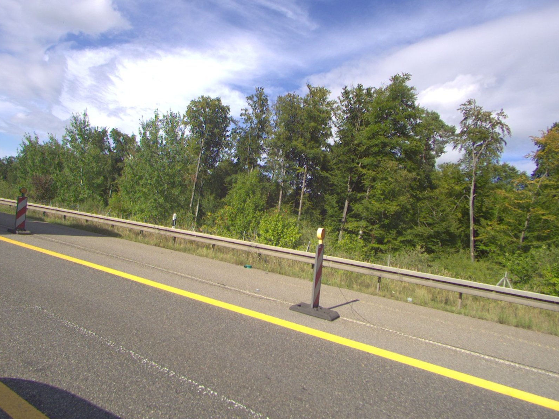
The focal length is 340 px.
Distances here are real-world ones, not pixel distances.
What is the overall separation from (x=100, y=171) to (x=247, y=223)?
71.7 feet

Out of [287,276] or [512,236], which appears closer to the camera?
[287,276]

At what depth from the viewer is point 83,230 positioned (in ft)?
48.6

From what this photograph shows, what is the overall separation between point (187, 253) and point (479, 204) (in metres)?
46.5

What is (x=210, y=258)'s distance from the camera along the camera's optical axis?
37.7 ft

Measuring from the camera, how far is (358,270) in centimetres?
975

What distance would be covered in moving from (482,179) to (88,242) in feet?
157

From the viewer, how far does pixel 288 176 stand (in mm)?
62476

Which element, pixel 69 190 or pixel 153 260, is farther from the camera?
pixel 69 190

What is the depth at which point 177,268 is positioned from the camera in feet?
28.4

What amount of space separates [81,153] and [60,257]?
31.9m

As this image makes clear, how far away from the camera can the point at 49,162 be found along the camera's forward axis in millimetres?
42318

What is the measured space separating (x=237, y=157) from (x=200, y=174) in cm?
933

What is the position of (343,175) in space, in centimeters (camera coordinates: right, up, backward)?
(1021, 535, -5666)

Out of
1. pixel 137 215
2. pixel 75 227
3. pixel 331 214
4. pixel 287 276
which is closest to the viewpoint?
pixel 287 276

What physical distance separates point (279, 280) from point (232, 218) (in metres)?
14.6

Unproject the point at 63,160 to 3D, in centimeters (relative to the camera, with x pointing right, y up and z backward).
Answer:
(-2303, 505, -3565)

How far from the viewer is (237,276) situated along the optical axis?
347 inches

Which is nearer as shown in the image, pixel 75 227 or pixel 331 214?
pixel 75 227

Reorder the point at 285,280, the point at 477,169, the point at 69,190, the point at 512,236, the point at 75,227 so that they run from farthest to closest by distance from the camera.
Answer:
the point at 477,169, the point at 512,236, the point at 69,190, the point at 75,227, the point at 285,280

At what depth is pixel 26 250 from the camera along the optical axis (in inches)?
323

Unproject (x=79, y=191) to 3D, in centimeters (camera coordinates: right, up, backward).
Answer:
(-2092, 179, -3499)

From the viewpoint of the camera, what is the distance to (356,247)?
29.1 meters
